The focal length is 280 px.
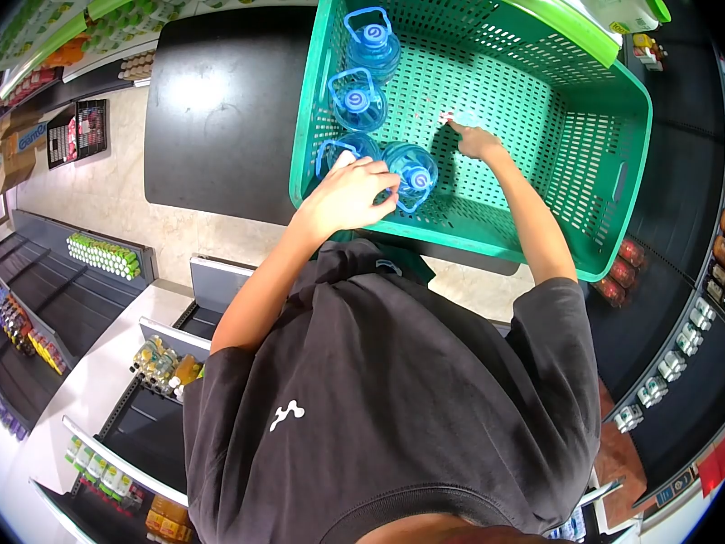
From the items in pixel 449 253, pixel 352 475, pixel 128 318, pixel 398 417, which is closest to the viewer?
pixel 352 475

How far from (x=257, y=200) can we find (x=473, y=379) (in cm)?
64.6

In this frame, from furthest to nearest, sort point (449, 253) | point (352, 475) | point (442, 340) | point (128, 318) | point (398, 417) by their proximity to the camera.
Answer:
point (128, 318)
point (449, 253)
point (442, 340)
point (398, 417)
point (352, 475)

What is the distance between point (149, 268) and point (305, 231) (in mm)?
1880

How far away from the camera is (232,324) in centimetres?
34.8

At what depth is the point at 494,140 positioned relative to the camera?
17.11 inches

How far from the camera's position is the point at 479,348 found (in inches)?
12.06

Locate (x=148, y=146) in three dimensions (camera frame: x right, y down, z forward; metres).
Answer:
(-0.651, -0.384, 0.601)

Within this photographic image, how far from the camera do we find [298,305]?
450 millimetres

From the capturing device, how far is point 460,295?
168.0 centimetres

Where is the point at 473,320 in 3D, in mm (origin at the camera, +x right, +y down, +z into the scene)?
(149, 65, 350)

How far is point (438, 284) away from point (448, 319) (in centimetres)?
132.8

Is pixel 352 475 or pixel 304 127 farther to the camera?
pixel 304 127

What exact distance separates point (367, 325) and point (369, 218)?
5.45 inches

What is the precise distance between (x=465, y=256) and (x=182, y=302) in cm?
167.8

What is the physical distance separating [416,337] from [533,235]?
0.726ft

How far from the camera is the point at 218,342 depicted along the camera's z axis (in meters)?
0.356

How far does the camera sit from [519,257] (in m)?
0.402

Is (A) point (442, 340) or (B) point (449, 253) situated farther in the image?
(B) point (449, 253)

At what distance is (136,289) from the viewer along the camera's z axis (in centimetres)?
147.7

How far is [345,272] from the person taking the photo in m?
0.499

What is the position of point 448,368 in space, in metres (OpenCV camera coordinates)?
(0.087, 0.098, 0.262)

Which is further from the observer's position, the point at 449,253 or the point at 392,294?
the point at 449,253
